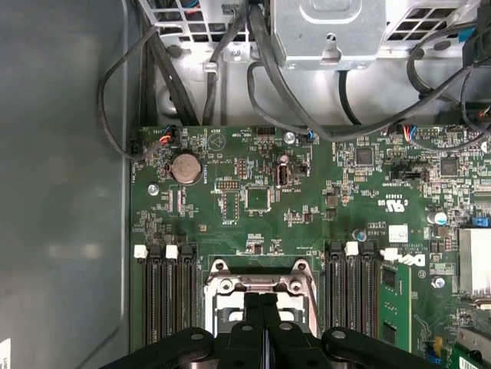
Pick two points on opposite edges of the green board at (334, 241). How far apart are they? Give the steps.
Real span ≈ 22.4 cm
Edge pixels: (131, 237), (457, 244)
Span in the image = √((457 − 131)² + (244 − 237)²) = 326 px
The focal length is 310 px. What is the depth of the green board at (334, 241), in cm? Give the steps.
Distance from the camera = focal length × real span ÷ span in the image = 310 × 22.4 ÷ 326 = 21.3 cm
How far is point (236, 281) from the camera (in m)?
0.20
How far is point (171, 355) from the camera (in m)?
0.09
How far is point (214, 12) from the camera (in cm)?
18.5
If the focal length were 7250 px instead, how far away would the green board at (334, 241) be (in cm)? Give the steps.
Distance from the camera = focal length × real span ÷ span in the image = 7250 × 22.4 ÷ 326 = 498.2 cm
